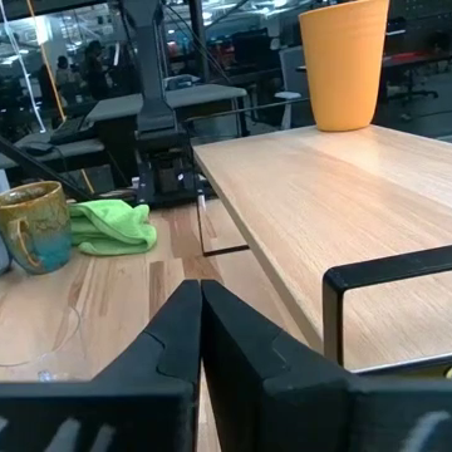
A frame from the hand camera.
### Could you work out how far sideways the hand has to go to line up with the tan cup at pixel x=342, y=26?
right: 6.4 inches

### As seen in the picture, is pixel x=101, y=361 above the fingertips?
no

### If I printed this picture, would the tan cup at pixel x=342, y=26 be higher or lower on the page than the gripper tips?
higher

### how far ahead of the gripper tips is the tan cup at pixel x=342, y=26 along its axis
13.8 inches

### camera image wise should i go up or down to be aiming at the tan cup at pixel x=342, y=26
up

